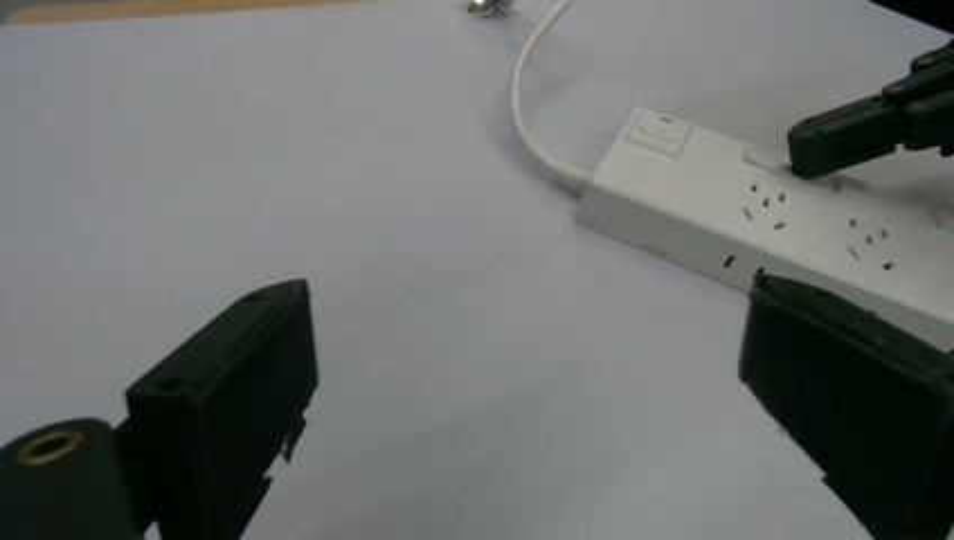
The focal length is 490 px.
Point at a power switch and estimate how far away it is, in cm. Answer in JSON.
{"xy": [658, 131], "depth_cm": 25.1}
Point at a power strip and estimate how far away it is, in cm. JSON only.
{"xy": [689, 194], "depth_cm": 22.0}
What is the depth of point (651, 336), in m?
0.19
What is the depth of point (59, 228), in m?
0.20
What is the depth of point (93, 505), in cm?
4.6
